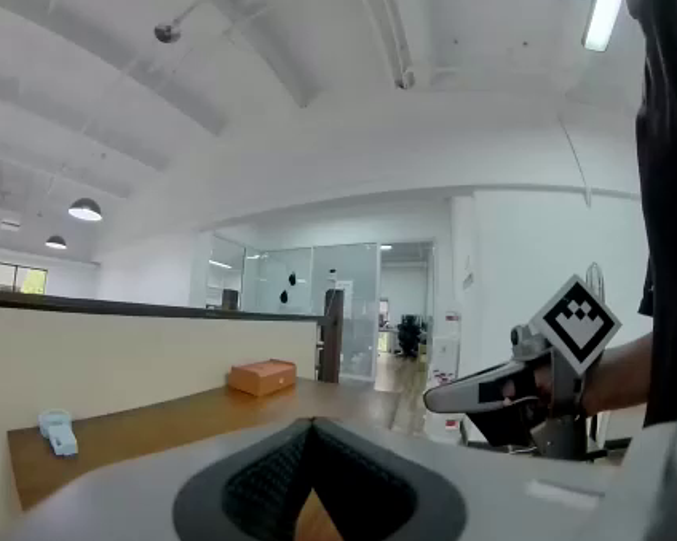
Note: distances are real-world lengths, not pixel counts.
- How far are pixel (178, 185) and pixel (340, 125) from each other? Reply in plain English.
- They're about 8.9 feet apart.
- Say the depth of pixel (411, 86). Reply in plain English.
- Somewhere near 7.4 feet.
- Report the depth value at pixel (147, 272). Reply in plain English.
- 11.2 feet from the camera.
